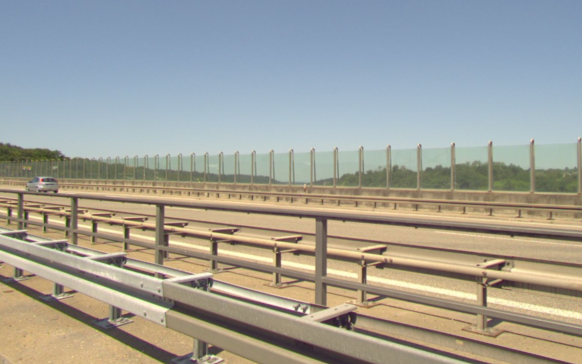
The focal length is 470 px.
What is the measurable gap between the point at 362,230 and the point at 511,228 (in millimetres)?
5853

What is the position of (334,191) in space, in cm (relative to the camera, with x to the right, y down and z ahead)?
(277, 58, 2983)

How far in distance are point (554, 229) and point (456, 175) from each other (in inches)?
316

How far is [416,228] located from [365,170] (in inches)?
515

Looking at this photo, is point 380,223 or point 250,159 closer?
point 380,223

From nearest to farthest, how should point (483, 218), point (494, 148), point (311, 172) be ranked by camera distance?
point (483, 218) → point (494, 148) → point (311, 172)

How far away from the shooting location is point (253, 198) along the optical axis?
35.4 meters

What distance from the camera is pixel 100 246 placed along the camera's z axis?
31.0ft

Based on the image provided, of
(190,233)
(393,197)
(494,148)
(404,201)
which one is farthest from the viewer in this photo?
(393,197)

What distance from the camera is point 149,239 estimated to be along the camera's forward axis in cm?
1151

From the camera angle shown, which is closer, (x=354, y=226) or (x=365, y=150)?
(x=354, y=226)

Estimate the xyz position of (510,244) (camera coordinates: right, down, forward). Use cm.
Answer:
(556, 153, 1168)

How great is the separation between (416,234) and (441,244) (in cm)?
219

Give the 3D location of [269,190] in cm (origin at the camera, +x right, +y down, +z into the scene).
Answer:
(-149, 60, 3397)

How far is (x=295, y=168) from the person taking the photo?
32.9m

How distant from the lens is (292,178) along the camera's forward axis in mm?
32558

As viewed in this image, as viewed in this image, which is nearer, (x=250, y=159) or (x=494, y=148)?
(x=494, y=148)

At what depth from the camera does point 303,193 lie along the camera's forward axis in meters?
31.6

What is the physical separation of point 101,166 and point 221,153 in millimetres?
21893

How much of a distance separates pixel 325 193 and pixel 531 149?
12691 mm

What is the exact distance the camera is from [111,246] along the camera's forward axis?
9628 mm

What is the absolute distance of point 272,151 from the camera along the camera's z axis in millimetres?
34001

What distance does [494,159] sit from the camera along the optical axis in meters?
22.9
